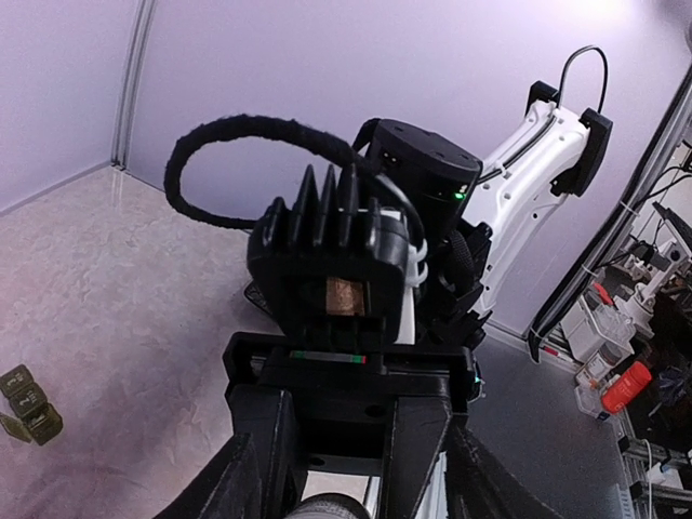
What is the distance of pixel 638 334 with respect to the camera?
1021 mm

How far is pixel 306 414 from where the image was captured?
0.137m

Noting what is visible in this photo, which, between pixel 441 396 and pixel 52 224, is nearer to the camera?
pixel 441 396

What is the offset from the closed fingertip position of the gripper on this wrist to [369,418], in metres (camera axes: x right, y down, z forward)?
(0.007, 0.008, 0.040)

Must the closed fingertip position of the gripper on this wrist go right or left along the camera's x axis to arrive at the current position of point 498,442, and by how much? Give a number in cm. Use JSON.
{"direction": "right", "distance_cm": 22.7}

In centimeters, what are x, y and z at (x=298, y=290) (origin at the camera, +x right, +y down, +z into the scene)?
(-1.1, 0.7, 9.0)

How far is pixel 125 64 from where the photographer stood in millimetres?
651

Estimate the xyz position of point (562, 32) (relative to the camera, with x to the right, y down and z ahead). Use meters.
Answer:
(0.354, -0.372, 0.480)

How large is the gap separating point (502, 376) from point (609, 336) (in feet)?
0.996

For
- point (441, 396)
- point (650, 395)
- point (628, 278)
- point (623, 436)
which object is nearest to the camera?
point (441, 396)

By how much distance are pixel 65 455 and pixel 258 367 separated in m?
0.316

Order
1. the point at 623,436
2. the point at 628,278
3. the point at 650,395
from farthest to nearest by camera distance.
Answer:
1. the point at 650,395
2. the point at 628,278
3. the point at 623,436

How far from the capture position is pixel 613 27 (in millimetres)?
446

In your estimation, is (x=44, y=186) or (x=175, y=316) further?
(x=44, y=186)

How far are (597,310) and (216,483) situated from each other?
3.006ft

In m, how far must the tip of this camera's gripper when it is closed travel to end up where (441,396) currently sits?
0.043

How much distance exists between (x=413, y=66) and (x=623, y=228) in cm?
48.2

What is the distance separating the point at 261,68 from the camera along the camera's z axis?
63.4 centimetres

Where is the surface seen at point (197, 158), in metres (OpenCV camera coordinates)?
(-0.318, -0.215, 0.750)

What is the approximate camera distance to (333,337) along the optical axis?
0.357 ft

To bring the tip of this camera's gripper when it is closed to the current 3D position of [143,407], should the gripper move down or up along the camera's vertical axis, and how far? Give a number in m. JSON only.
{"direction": "down", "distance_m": 0.112}

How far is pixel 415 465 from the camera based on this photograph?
105 millimetres

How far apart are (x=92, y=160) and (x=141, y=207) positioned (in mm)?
217

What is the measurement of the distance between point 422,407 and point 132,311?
46.2 centimetres

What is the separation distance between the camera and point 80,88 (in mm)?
566

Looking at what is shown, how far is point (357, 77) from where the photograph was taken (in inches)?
23.86

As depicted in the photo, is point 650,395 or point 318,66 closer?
point 318,66
